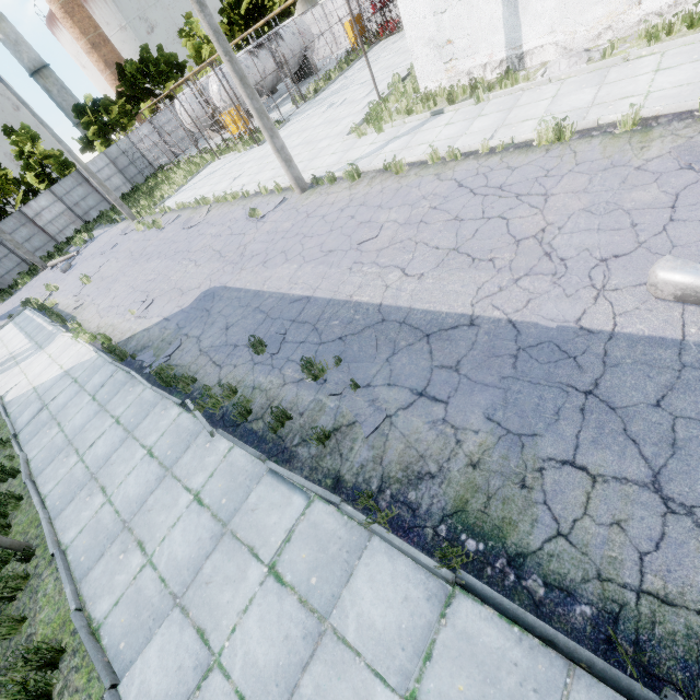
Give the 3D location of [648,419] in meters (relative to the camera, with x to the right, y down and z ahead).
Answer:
(3.06, 0.71, 3.60)

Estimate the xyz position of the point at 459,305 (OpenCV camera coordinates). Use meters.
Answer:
(1.81, -0.73, 5.75)

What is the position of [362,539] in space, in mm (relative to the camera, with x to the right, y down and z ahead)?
(146, 2201, 4059)

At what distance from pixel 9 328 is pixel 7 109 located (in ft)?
295

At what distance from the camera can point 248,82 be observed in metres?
10.4

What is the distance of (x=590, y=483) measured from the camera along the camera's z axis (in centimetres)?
346

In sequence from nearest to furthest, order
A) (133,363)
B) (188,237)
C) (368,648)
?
(368,648) < (133,363) < (188,237)

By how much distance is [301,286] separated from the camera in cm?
841

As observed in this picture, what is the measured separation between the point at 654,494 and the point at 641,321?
2.14 meters

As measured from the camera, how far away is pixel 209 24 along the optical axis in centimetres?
937

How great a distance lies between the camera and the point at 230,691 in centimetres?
366

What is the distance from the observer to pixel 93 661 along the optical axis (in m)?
4.39

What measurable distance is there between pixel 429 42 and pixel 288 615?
15.9 m

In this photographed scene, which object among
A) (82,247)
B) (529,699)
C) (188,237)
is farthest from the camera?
(82,247)

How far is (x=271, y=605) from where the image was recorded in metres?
4.03

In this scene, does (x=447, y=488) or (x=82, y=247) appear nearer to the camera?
(x=447, y=488)

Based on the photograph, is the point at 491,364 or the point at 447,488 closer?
the point at 447,488

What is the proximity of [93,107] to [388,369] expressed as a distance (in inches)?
1755

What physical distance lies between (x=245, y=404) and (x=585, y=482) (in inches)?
194

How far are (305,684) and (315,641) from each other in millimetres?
330

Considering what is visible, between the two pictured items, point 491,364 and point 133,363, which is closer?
point 491,364

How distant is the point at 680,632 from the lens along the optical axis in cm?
263

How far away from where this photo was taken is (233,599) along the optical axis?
4.27 meters
